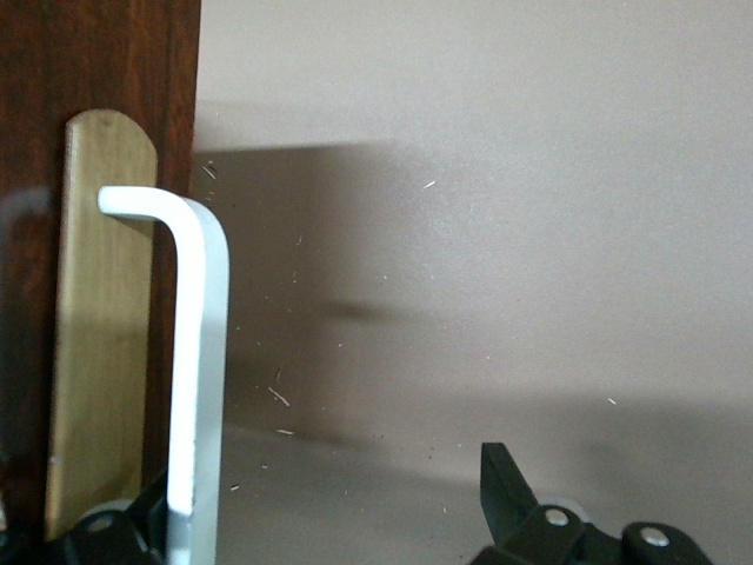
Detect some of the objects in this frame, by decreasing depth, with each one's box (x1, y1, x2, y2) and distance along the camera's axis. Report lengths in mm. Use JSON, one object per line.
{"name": "light wooden plate", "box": [46, 109, 156, 538], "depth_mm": 115}
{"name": "dark brown wooden board", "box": [0, 0, 200, 536], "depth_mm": 106}
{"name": "white handle", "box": [98, 186, 229, 565], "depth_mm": 102}

